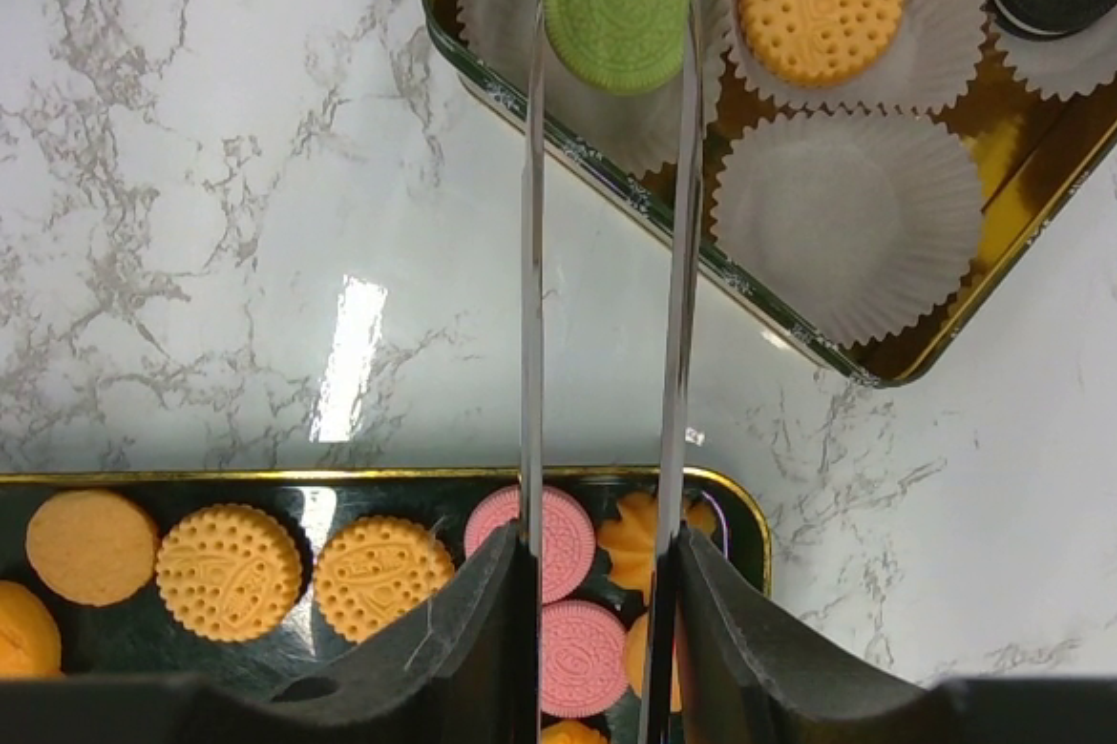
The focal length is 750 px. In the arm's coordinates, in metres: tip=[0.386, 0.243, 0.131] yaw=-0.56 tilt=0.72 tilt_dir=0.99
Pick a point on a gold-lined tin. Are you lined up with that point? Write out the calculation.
Gold-lined tin: at (898, 365)
Spot straight below the gripper: (593, 463)
Gap right in the picture ≈ 0.089 m
Gap up in the picture ≈ 0.032 m
Picture right, in the arm's axes = (cos(yaw), sin(yaw)) = (cos(-0.56), sin(-0.56)) = (0.847, -0.531)
Picture up, in the arm's axes = (-sin(yaw), cos(yaw)) = (0.531, 0.847)
Move = gap right × picture right + gap up × picture up = 0.089 × (0.847, -0.531) + 0.032 × (0.531, 0.847) = (0.092, -0.020) m
Goal = tip + move = (0.386, 0.243) + (0.092, -0.020) = (0.478, 0.223) m
Length of the move = √(0.092² + (-0.020)²) = 0.094 m
Lined up (within 0.02 m)? 0.094 ≥ 0.02, so no
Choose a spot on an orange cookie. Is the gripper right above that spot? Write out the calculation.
Orange cookie: at (821, 25)
Spot straight below the gripper: (593, 463)
Gap right in the picture ≈ 0.069 m
Gap up in the picture ≈ 0.133 m
Picture right, in the arm's axes = (cos(yaw), sin(yaw)) = (cos(-0.56), sin(-0.56)) = (0.847, -0.531)
Picture up, in the arm's axes = (-sin(yaw), cos(yaw)) = (0.531, 0.847)
Move = gap right × picture right + gap up × picture up = 0.069 × (0.847, -0.531) + 0.133 × (0.531, 0.847) = (0.129, 0.076) m
Goal = tip + move = (0.386, 0.243) + (0.129, 0.076) = (0.515, 0.319) m
Length of the move = √(0.129² + 0.076²) = 0.150 m
Lined up (within 0.02 m)? 0.150 ≥ 0.02, so no
